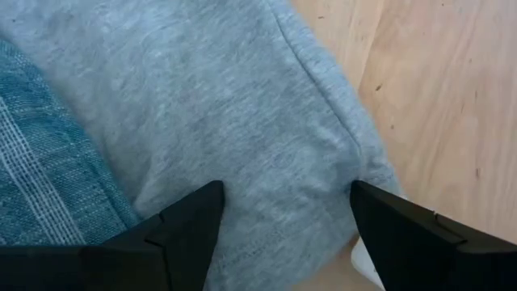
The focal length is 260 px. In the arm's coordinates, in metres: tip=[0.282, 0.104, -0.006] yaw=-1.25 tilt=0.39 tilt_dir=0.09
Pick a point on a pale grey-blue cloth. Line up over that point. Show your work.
Pale grey-blue cloth: at (205, 90)
Spot straight below the gripper: (284, 192)
Gap right in the picture ≈ -0.032 m
Gap up in the picture ≈ 0.042 m
Picture right, in the arm's axes = (cos(yaw), sin(yaw)) = (cos(-1.25), sin(-1.25)) = (0.315, -0.949)
Picture up, in the arm's axes = (-sin(yaw), cos(yaw)) = (0.949, 0.315)
Move = gap right * picture right + gap up * picture up = -0.032 * (0.315, -0.949) + 0.042 * (0.949, 0.315) = (0.030, 0.044) m
New position = tip + move = (0.282, 0.104) + (0.030, 0.044) = (0.312, 0.148) m
Length of the move = sqrt(0.030^2 + 0.044^2) = 0.053 m
Lined up before the move (within 0.02 m)? 0.053 >= 0.02, so no
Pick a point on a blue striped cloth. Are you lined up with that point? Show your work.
Blue striped cloth: at (65, 207)
Spot straight below the gripper: (284, 192)
Gap right in the picture ≈ -0.074 m
Gap up in the picture ≈ 0.000 m
Picture right, in the arm's axes = (cos(yaw), sin(yaw)) = (cos(-1.25), sin(-1.25)) = (0.315, -0.949)
Picture up, in the arm's axes = (-sin(yaw), cos(yaw)) = (0.949, 0.315)
Move = gap right * picture right + gap up * picture up = -0.074 * (0.315, -0.949) + 0.000 * (0.949, 0.315) = (-0.023, 0.070) m
New position = tip + move = (0.282, 0.104) + (-0.023, 0.070) = (0.259, 0.174) m
Length of the move = sqrt((-0.023)^2 + 0.070^2) = 0.074 m
Lined up (within 0.02 m)? 0.074 >= 0.02, so no
